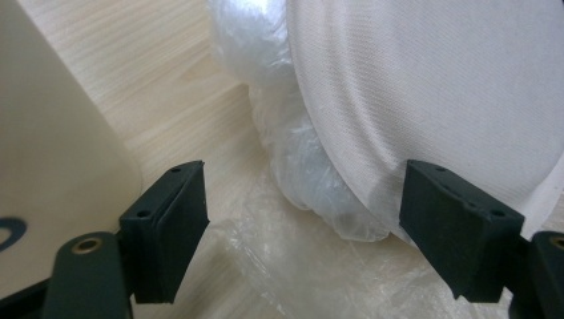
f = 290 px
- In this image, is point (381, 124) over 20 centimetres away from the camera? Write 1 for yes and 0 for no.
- 0
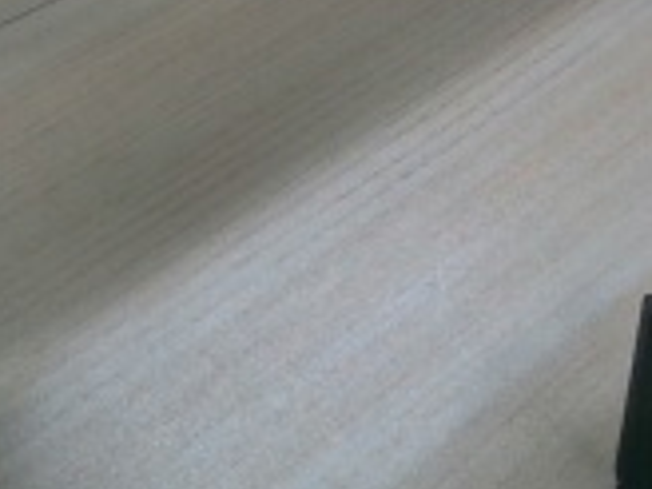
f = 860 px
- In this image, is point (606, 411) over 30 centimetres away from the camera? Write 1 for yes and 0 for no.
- 0
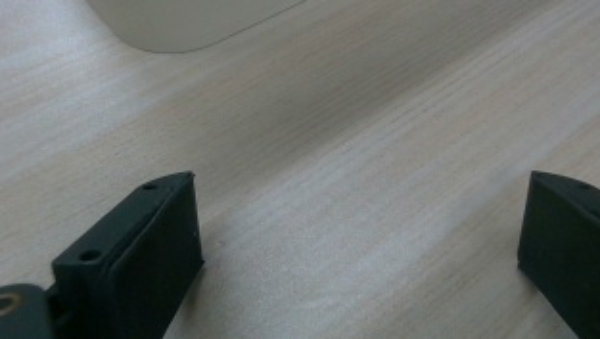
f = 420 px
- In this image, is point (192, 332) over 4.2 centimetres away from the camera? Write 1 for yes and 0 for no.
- 1
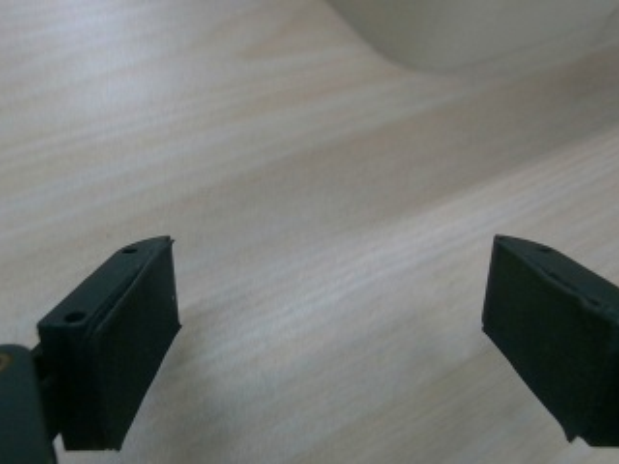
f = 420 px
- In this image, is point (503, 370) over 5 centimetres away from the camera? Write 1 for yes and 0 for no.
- 1
